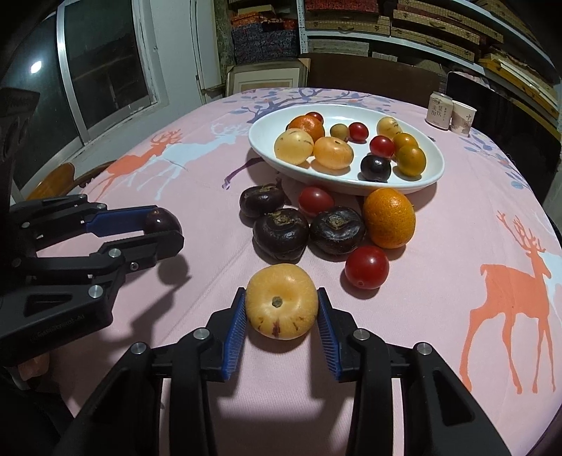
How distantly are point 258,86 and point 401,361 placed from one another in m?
1.647

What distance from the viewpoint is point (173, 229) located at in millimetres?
128

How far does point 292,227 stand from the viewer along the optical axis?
15.7 cm

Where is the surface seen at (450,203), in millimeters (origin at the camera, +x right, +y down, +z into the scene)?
(194, -41, 194)

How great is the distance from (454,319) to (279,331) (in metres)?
0.130

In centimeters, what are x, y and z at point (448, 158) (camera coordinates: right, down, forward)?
(28.1, -13.9, 27.0)

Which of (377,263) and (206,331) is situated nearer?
(206,331)

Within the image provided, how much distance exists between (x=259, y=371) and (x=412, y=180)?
23.9 cm

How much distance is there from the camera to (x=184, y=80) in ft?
3.546

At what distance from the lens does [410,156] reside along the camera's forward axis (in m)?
0.198

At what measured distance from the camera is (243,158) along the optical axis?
0.901 feet

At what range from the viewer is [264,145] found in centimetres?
25.1

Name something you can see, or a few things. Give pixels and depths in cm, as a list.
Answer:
- yellow fruit (281,302): 10.5 cm

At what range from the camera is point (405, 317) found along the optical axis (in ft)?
0.404

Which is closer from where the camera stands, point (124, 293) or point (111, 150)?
point (124, 293)

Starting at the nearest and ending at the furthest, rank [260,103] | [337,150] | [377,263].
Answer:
[377,263] → [337,150] → [260,103]

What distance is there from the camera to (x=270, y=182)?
9.19 inches

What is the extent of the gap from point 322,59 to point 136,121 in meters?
1.225
